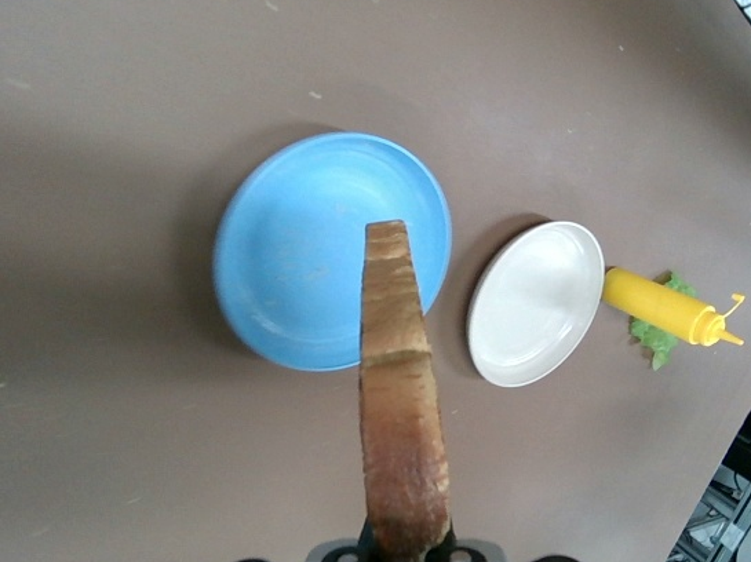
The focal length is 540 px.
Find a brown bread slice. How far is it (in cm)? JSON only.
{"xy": [401, 407], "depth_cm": 11.7}
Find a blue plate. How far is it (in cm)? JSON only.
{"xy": [330, 247], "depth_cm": 43.7}
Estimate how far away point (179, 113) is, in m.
0.341
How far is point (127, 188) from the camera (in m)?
0.341
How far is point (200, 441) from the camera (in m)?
0.447
